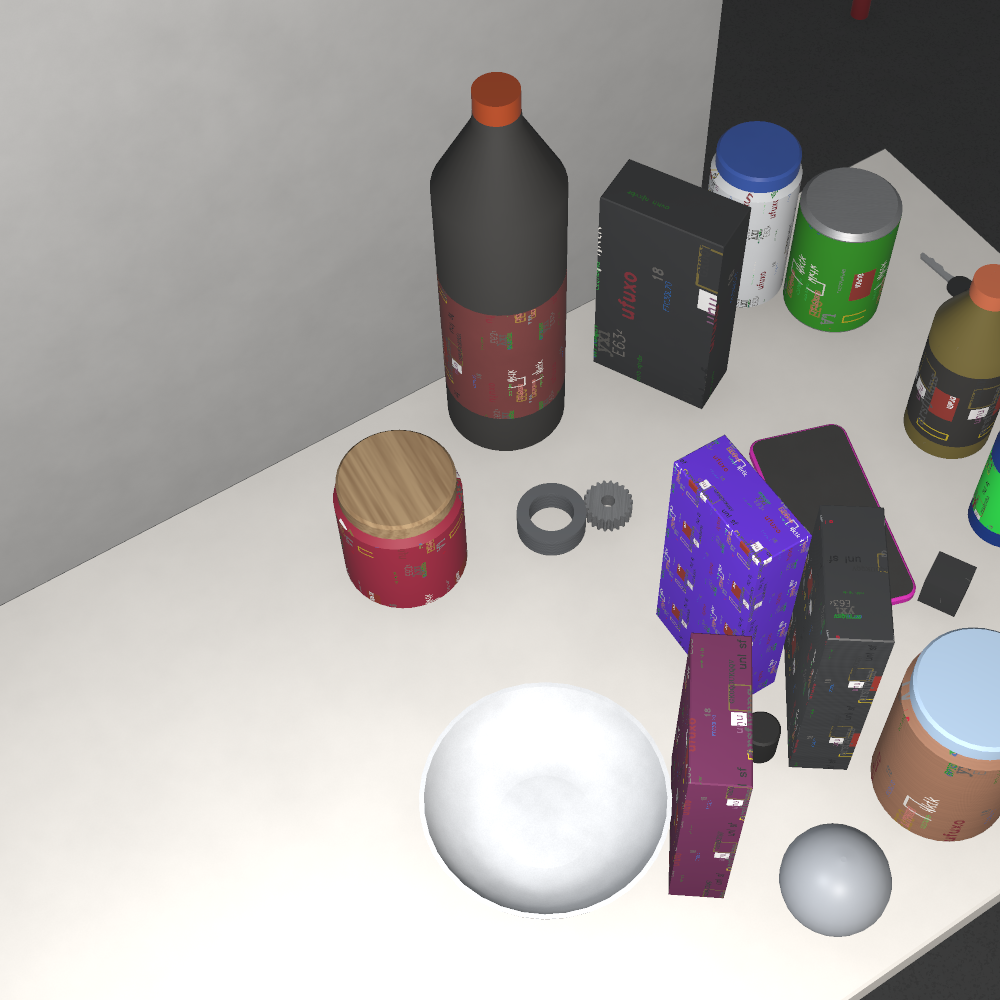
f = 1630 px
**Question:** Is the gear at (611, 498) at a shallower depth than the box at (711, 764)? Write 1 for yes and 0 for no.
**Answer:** 0

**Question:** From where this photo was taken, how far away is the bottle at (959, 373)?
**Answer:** 1112mm

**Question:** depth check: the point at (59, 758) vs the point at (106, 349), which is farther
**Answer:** the point at (106, 349)

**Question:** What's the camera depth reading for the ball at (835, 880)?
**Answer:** 952mm

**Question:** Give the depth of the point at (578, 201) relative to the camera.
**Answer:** 1593mm

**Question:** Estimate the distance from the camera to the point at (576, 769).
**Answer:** 1058mm

